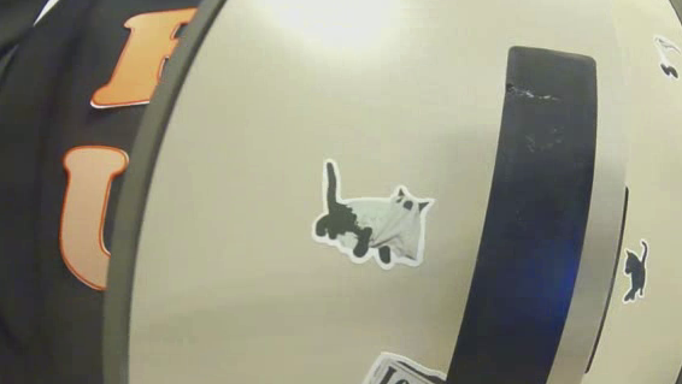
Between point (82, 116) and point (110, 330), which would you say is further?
point (82, 116)

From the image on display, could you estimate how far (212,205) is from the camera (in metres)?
0.192

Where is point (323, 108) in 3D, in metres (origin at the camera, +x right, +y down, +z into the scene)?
(-0.009, -0.052, 0.204)

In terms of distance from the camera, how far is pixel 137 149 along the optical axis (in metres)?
0.196

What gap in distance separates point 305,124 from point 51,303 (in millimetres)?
688

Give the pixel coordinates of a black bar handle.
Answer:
(530,240)

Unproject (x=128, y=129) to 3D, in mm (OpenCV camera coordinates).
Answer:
(-384, -157, 633)

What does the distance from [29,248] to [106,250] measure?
195mm

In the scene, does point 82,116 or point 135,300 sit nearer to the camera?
point 135,300

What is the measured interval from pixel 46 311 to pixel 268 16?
713 millimetres

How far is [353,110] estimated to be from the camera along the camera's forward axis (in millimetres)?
205

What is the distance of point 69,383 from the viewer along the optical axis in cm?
53.5

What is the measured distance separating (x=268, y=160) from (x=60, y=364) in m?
0.719

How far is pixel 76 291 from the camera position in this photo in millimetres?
570

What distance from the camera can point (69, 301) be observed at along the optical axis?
0.564m

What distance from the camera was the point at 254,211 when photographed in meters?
0.193

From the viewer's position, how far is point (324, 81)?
0.208m
